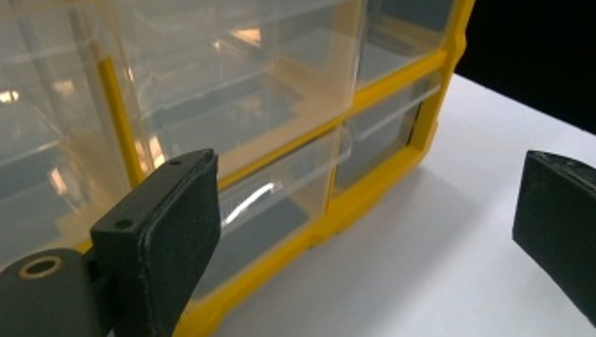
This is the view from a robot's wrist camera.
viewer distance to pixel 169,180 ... 8.7 cm
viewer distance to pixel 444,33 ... 28.3 cm
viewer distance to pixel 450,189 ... 34.8 cm
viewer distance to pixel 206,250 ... 9.7 cm
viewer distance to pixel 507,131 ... 42.0 cm
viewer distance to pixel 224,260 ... 23.2 cm
